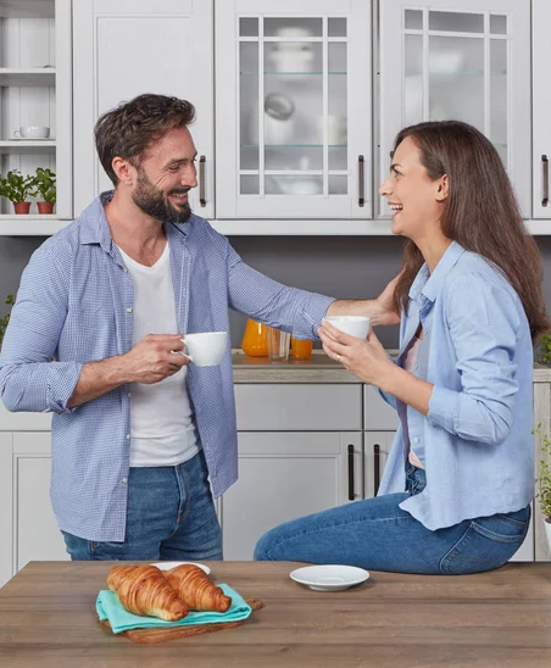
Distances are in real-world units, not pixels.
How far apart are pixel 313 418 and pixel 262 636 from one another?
1910mm

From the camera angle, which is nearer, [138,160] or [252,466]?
[138,160]

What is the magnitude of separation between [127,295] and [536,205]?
1790mm

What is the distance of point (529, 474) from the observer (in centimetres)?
161

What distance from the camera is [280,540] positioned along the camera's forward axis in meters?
1.61

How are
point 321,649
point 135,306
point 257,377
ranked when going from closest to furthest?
point 321,649, point 135,306, point 257,377

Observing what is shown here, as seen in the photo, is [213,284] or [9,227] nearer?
[213,284]

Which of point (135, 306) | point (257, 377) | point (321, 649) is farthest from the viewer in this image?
point (257, 377)

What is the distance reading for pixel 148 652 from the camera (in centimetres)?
116

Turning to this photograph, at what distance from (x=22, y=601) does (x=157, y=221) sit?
0.97m

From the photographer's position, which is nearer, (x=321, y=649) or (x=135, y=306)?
(x=321, y=649)

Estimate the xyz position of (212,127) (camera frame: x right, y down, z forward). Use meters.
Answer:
(-0.21, -0.70, 3.27)

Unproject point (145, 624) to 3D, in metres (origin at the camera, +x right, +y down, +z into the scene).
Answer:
(-0.16, 0.36, 1.21)

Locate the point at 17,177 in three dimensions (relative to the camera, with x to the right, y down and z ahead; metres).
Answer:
(-0.91, -0.55, 3.40)

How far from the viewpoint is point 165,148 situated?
207cm

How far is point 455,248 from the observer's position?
5.48 feet

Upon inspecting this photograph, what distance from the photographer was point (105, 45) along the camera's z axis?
10.7 feet

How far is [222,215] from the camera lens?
3277mm

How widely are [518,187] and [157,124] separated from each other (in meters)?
1.62

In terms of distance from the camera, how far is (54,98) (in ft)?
11.8

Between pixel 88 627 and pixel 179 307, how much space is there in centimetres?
93

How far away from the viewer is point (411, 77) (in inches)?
124

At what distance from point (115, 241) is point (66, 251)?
13 centimetres
